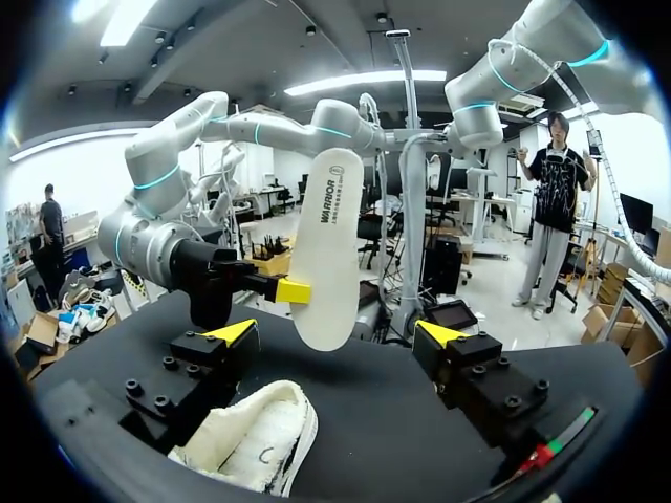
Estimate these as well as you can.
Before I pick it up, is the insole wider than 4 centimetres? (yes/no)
Yes.
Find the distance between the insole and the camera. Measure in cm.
Close to 25.4 centimetres.
